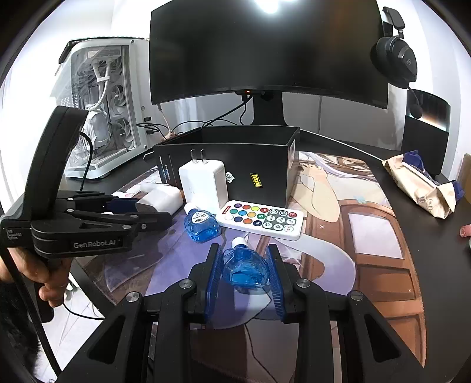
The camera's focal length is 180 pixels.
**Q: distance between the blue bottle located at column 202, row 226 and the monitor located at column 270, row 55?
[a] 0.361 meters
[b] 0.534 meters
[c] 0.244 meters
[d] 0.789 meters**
a

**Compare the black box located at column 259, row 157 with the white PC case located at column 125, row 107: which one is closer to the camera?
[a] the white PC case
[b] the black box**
b

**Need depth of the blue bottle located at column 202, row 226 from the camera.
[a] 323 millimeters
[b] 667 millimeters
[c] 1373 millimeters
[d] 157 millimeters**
d

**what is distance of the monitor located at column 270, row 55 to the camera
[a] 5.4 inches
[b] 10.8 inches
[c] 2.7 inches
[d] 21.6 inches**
b

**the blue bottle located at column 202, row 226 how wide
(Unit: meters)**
0.029 meters.

